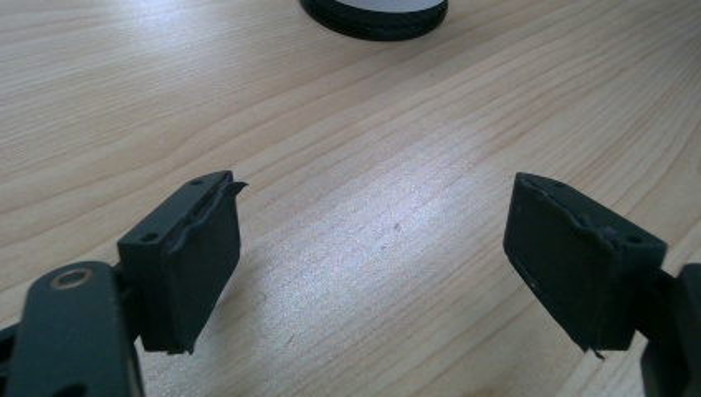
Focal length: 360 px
Query: Check whether the distance from the camera to the point at column 468, row 93 is below 26 cm.
Result: Yep.
Query: what depth is the point at column 202, row 296 at
[centimeters] Round it.
Result: It's about 8 cm away.
Query: Taking depth into account, what's the distance between the point at column 202, row 296 and the point at column 47, row 30? [centimeters] Round it.
Result: ~16 cm
Query: Depth estimate for the point at column 592, row 80, please. [centimeters] Round it.
Result: It's roughly 18 cm from the lens.
